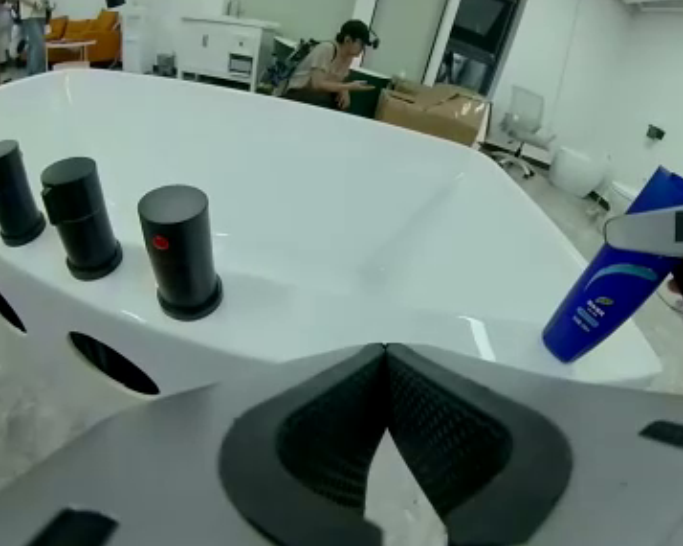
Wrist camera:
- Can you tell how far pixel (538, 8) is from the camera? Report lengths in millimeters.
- ~1931 millimeters
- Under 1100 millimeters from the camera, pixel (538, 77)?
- no
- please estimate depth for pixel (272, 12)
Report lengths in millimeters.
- ~2548 millimeters
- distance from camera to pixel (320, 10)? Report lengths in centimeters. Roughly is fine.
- ~248 centimeters
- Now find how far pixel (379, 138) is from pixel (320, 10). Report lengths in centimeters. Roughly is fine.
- ~316 centimeters
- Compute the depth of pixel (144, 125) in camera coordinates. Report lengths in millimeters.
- ~741 millimeters
